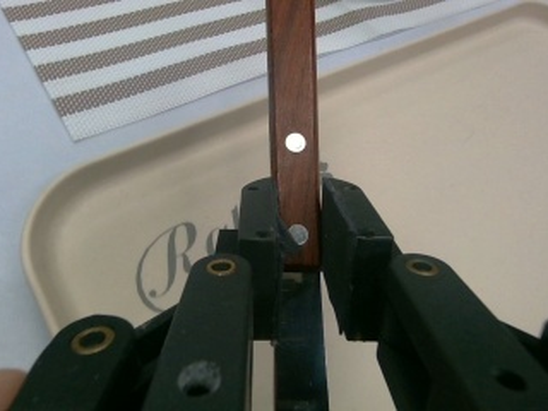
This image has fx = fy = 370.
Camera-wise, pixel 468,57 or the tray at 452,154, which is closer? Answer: tray at 452,154
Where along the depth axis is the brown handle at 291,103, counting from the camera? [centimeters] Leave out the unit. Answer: 10.6
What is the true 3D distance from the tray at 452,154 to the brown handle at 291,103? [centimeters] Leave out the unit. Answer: 13.5
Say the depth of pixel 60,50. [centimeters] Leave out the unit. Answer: 18.2
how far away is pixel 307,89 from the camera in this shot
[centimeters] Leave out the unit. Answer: 10.7
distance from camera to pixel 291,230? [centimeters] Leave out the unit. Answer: 10.1
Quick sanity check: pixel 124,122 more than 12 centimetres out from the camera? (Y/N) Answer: Y
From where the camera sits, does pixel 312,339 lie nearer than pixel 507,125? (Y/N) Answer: Y
